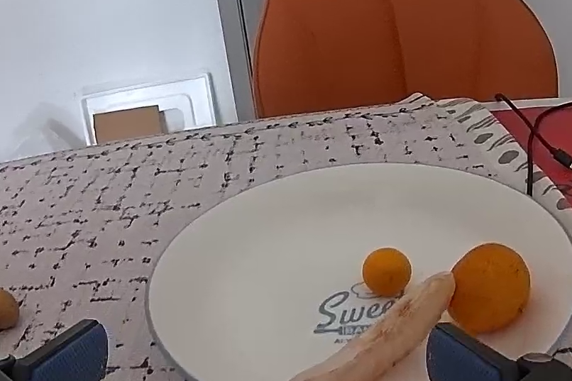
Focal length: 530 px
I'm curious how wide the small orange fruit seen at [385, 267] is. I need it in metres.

~0.025m.

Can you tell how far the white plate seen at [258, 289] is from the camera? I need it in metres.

~0.283m.

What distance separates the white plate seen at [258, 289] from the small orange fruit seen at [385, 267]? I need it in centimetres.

~6.9cm.

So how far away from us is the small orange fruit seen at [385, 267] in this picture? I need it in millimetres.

~259mm.

